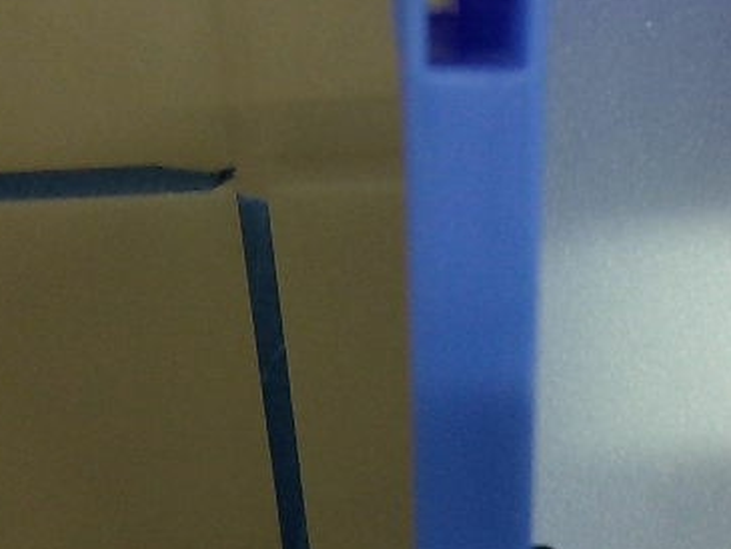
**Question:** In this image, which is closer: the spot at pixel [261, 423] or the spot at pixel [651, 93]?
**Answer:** the spot at pixel [651, 93]

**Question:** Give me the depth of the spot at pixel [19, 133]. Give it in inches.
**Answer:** 12.5 inches

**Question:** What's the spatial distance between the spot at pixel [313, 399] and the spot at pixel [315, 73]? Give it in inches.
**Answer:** 4.5 inches

